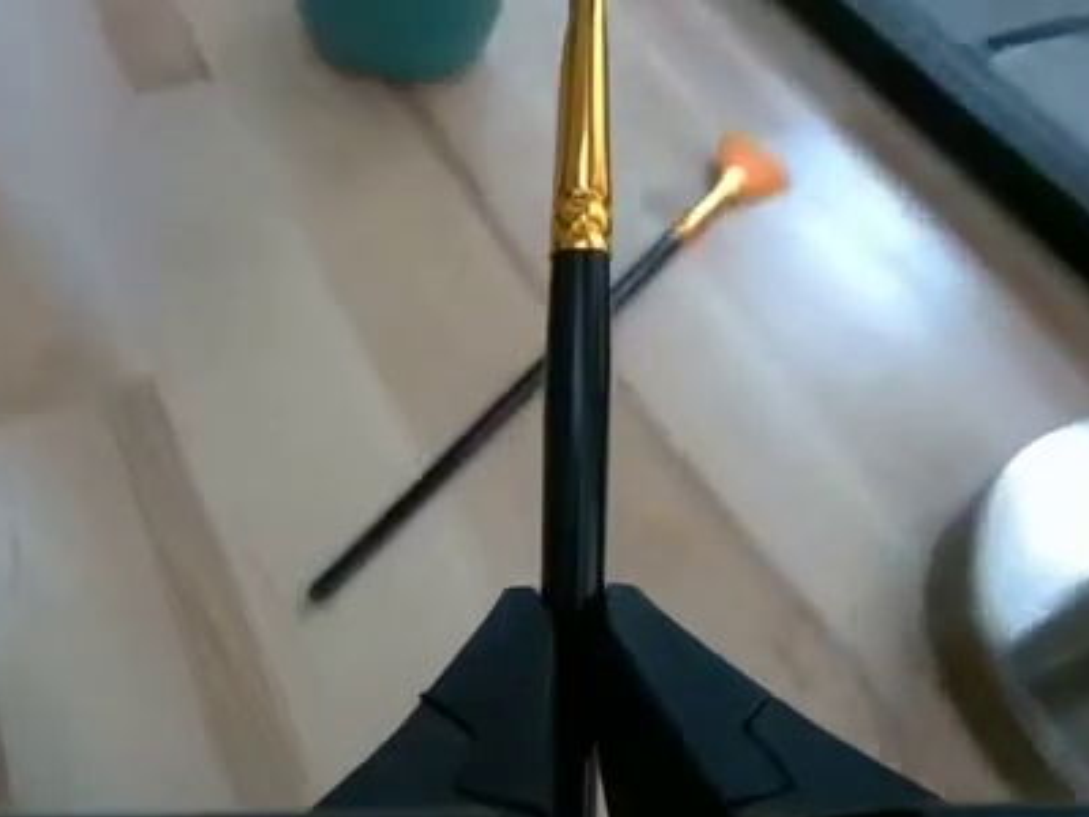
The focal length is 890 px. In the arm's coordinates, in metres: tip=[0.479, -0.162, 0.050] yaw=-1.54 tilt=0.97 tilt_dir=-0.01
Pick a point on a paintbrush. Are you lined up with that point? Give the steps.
Paintbrush: at (575, 300)
Where the gripper would land if lowered straight down: (588, 634)
Offset right in the picture ≈ -0.003 m
Offset up in the picture ≈ 0.030 m
Picture right, in the arm's axes = (cos(yaw), sin(yaw)) = (cos(-1.54), sin(-1.54)) = (0.031, -1.000)
Picture up, in the arm's axes = (-sin(yaw), cos(yaw)) = (1.000, 0.031)
Move = offset right × picture right + offset up × picture up = -0.003 × (0.031, -1.000) + 0.030 × (1.000, 0.031) = (0.030, 0.004) m
Goal = tip + move = (0.479, -0.162) + (0.030, 0.004) = (0.509, -0.158) m
Distance to move = √(0.030² + 0.004²) = 0.030 m
Lined up (within 0.02 m)? 0.030 ≥ 0.02, so no
